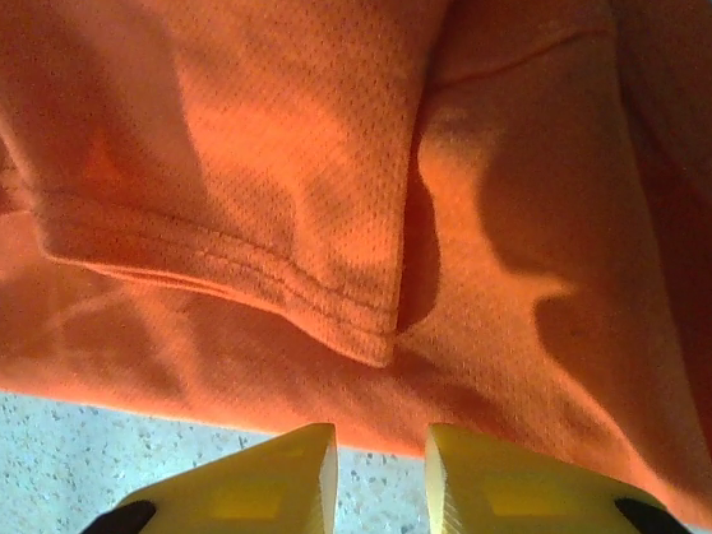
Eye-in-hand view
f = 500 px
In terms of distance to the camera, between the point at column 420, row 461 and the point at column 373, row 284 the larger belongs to the point at column 420, row 461.
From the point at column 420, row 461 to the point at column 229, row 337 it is 0.056m.
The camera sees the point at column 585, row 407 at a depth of 0.087m.
